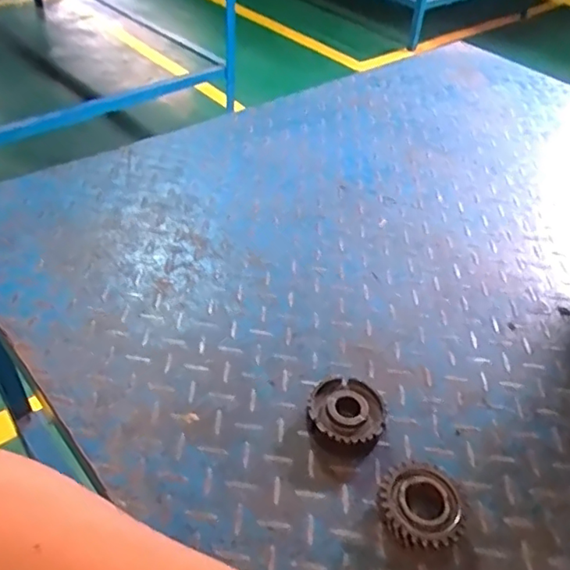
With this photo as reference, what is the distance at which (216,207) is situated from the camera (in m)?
0.766

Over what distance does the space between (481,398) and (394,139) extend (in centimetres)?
53.4

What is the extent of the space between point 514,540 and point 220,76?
94.01 inches

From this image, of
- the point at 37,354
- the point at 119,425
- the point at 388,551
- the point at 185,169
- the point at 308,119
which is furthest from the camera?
the point at 308,119

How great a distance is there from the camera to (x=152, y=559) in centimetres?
29.6

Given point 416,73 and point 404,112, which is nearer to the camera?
point 404,112

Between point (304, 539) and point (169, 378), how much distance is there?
0.190 meters

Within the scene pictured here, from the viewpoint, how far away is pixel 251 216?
77.3 cm

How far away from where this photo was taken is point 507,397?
21.57 inches

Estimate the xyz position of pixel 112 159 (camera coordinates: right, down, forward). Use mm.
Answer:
(-247, -179, 812)

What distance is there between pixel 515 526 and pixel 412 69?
35.97 inches

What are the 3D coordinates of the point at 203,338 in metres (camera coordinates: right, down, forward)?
(-0.081, 0.053, 0.567)

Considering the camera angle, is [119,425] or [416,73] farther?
[416,73]

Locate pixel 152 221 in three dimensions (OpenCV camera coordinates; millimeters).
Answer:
(-170, -82, 728)

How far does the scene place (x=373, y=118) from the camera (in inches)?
38.73

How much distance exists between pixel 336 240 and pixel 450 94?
1.678 ft

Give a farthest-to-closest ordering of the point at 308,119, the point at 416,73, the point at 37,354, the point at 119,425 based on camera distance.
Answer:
1. the point at 416,73
2. the point at 308,119
3. the point at 37,354
4. the point at 119,425

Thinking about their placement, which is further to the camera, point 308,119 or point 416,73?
point 416,73

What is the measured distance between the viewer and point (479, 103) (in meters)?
1.031

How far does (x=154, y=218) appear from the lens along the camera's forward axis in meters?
0.735

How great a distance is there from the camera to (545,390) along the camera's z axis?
0.558 metres

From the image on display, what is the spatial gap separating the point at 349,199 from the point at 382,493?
0.455 meters

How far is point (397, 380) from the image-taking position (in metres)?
0.550
